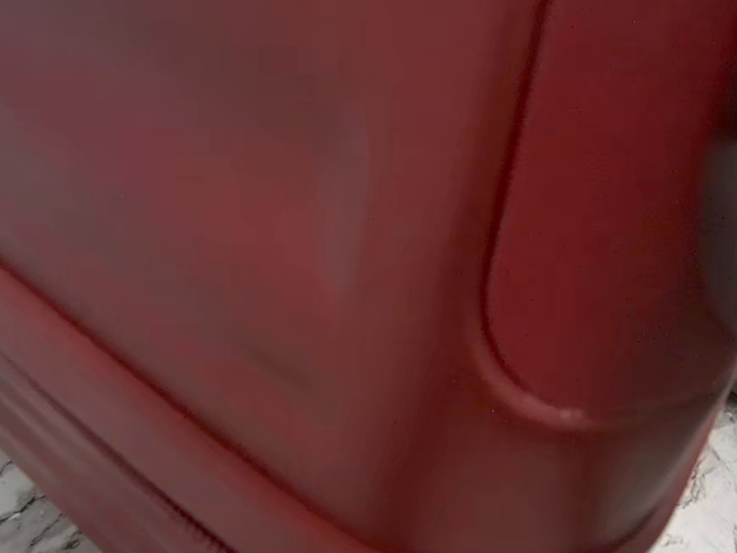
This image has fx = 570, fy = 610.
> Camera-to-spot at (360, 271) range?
about 3 inches
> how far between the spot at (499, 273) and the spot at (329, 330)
about 1 inch
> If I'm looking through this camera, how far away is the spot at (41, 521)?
about 10 inches
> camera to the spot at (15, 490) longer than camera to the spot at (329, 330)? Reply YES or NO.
YES
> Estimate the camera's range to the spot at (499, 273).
about 2 inches
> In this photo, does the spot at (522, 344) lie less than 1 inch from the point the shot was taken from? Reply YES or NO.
NO
